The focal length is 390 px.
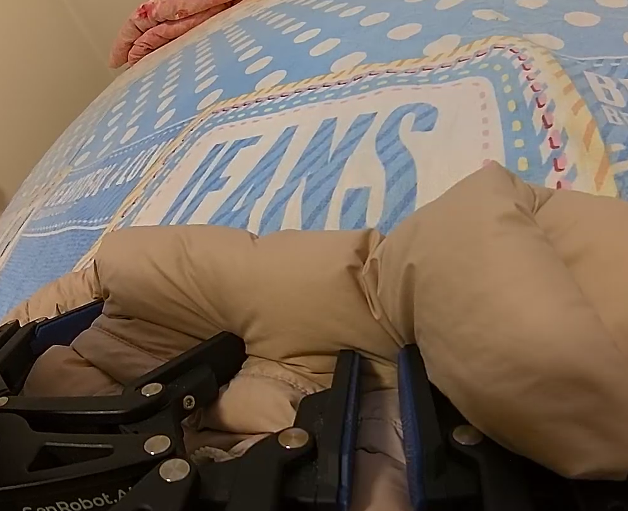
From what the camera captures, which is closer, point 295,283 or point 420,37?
point 295,283

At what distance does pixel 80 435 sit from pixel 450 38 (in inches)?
11.05

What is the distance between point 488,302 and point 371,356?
50 mm

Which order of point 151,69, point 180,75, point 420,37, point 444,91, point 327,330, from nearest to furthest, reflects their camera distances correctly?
point 327,330
point 444,91
point 420,37
point 180,75
point 151,69

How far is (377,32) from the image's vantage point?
27.5cm

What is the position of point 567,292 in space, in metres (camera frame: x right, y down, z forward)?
(0.045, 0.007, 0.059)

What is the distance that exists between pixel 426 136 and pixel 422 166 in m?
0.021

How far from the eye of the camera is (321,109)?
221mm

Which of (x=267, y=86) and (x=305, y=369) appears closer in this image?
(x=305, y=369)

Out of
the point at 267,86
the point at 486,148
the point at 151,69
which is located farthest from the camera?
the point at 151,69

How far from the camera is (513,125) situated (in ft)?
0.462

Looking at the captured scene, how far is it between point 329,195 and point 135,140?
30.0 cm

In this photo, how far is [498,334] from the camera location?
0.206ft

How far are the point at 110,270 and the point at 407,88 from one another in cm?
17.1

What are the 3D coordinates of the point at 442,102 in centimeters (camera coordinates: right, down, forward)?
(6.0, -7.6, 17.3)

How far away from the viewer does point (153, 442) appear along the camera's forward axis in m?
0.081

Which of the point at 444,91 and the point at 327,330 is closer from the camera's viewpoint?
the point at 327,330

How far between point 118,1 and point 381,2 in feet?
5.537

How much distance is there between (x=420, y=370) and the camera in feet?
0.296

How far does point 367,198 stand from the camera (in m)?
0.153

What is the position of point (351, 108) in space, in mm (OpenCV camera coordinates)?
(19, -81, 205)

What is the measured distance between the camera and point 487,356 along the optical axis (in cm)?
6.3

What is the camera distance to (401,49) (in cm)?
23.6
